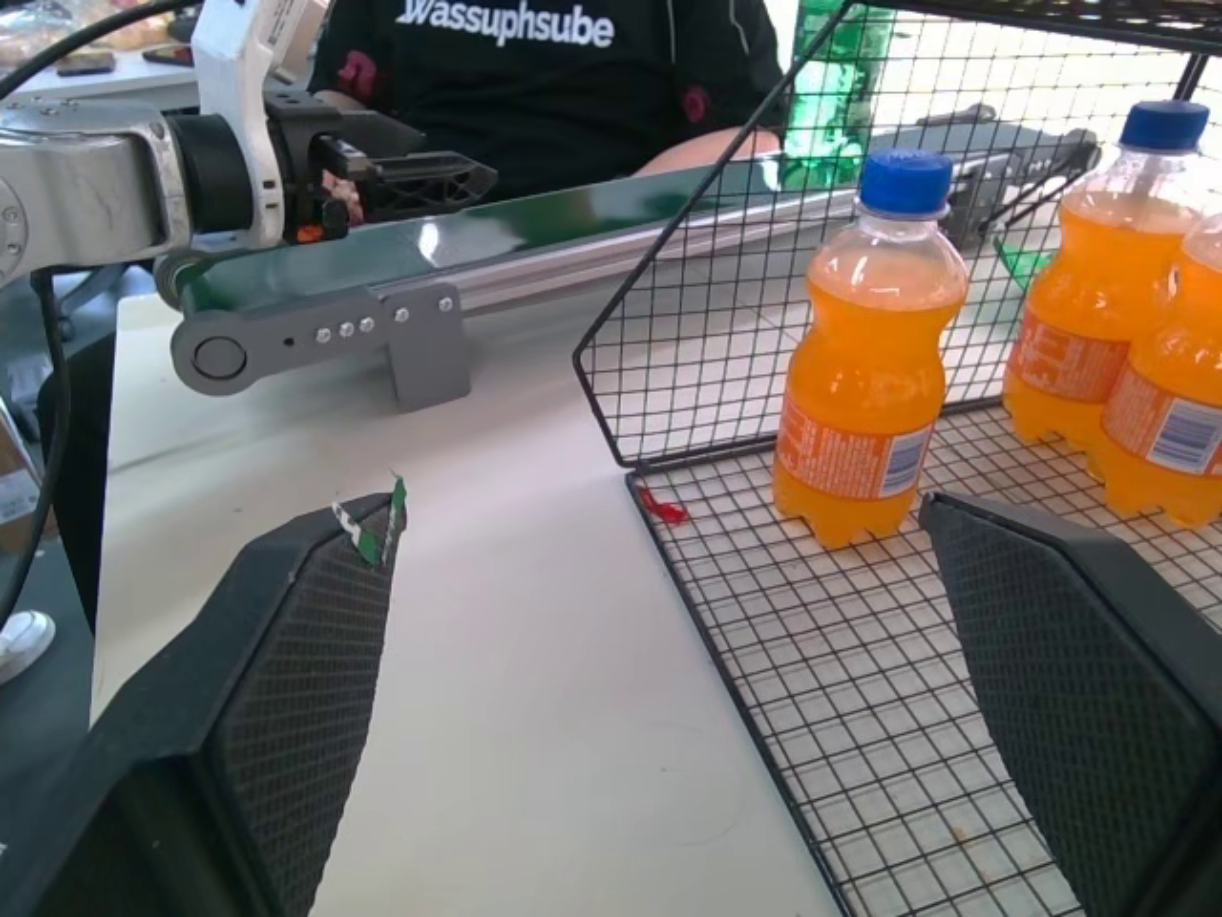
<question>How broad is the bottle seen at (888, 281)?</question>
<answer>I'd estimate 5 cm.</answer>
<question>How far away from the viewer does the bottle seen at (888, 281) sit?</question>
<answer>27 cm.</answer>
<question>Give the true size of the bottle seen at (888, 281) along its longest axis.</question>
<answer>It comes to about 16 cm.</answer>
